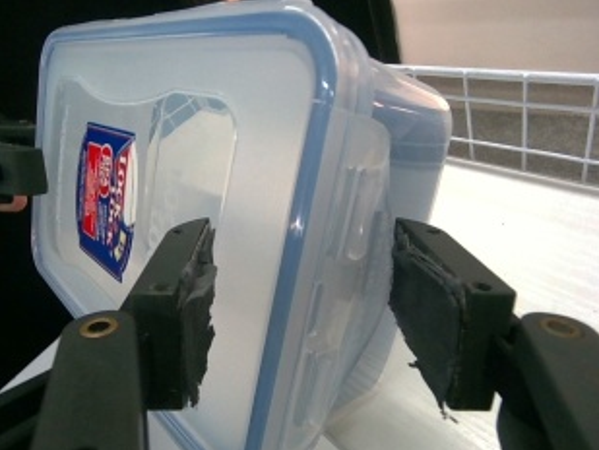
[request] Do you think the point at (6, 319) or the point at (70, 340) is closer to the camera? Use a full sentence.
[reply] Of the point at (6, 319) and the point at (70, 340), the shallower in depth is the point at (70, 340).
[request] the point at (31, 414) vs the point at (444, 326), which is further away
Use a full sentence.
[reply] In this photo, of the point at (31, 414) and the point at (444, 326), the more distant one is the point at (444, 326).
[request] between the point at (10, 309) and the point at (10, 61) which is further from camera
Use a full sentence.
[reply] Comparing the point at (10, 61) and the point at (10, 309), the more distant object is the point at (10, 309).
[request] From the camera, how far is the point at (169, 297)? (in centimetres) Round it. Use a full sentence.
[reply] The point at (169, 297) has a depth from the camera of 7 cm.
